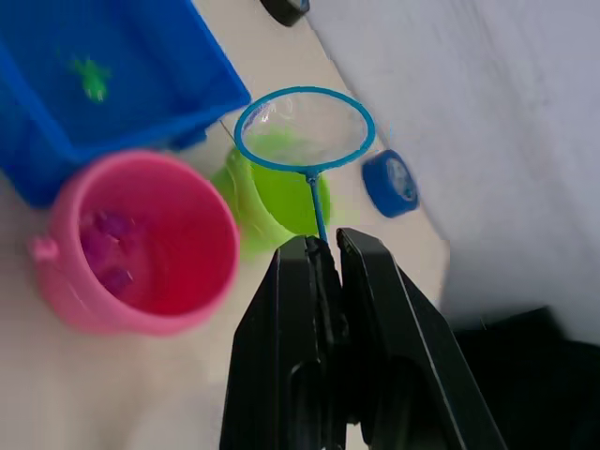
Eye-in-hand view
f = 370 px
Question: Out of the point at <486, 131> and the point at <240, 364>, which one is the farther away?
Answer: The point at <486, 131>

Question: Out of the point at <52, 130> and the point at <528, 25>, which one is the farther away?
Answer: The point at <528, 25>

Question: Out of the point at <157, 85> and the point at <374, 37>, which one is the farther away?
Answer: The point at <374, 37>

